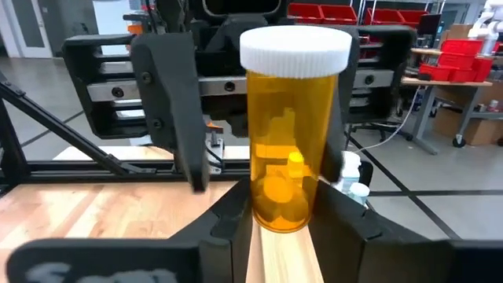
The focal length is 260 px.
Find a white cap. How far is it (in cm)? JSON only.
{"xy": [285, 51], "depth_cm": 5.3}
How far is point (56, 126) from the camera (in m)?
0.508
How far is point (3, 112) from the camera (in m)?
0.495
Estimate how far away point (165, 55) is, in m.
0.113
